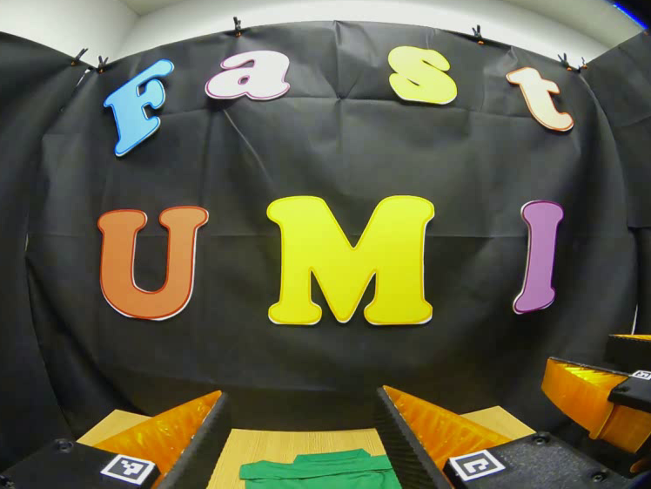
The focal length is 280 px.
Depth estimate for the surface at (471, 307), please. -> About 512 mm
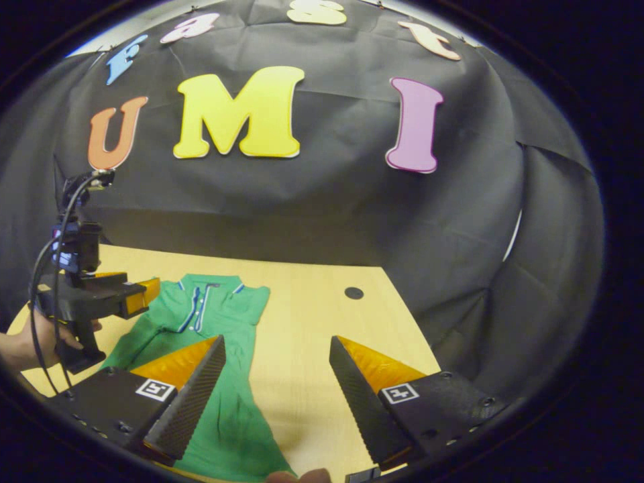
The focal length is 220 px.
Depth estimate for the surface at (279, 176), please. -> About 494 mm
